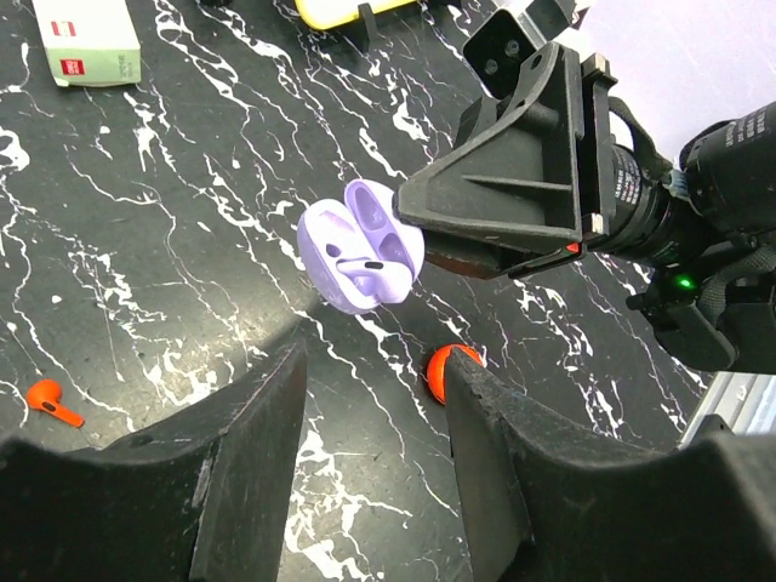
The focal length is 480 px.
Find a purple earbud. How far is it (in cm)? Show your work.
Pixel: (386, 279)
Opposite edges: (350, 279), (411, 284)
Apparent size = sqrt((411 - 350)^2 + (284 - 279)^2) = 61 px
Real size: about 2.4 cm
Distance from the camera = focal length * real size / apparent size = 480 * 2.4 / 61 = 18.9 cm
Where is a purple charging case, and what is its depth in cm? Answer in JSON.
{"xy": [357, 229], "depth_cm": 19.6}
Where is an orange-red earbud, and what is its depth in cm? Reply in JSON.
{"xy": [44, 397], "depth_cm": 25.9}
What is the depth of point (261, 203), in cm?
36.3
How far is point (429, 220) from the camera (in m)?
0.186
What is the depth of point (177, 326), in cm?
31.1
